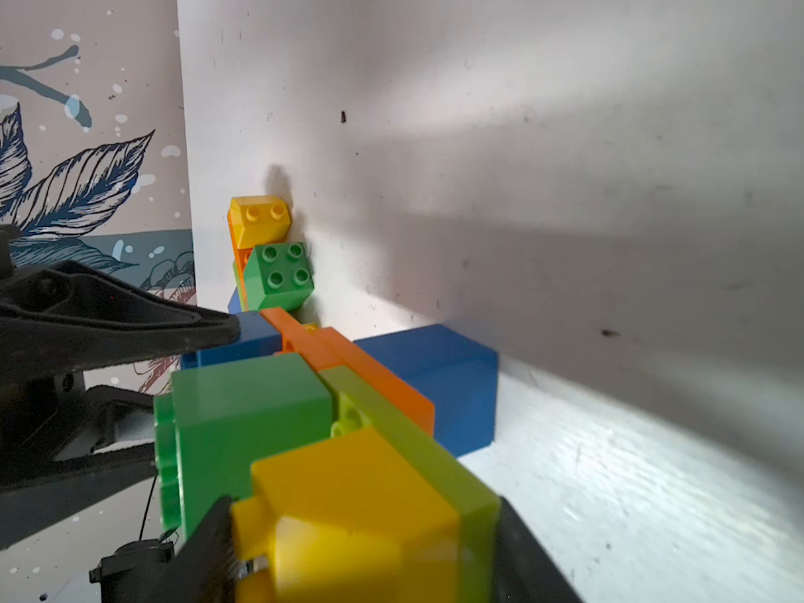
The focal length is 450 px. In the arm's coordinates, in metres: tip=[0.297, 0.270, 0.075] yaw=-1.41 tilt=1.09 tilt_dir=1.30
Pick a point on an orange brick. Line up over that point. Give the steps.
Orange brick: pixel (359, 367)
Going straight down, the gripper lands at: (560, 444)
Error right in the image: about -0.027 m
Error up in the image: about 0.022 m
Image right, in the arm's axes = (cos(yaw), sin(yaw)) = (cos(-1.41), sin(-1.41)) = (0.160, -0.987)
Image up, in the arm's axes = (-sin(yaw), cos(yaw)) = (0.987, 0.160)
Move = error right * image right + error up * image up = -0.027 * (0.160, -0.987) + 0.022 * (0.987, 0.160) = (0.017, 0.030) m
Target = tip + move = (0.297, 0.270) + (0.017, 0.030) = (0.314, 0.300) m
Distance to move = sqrt(0.017^2 + 0.030^2) = 0.034 m
Lined up before the move (within 0.02 m)? 0.034 >= 0.02, so no
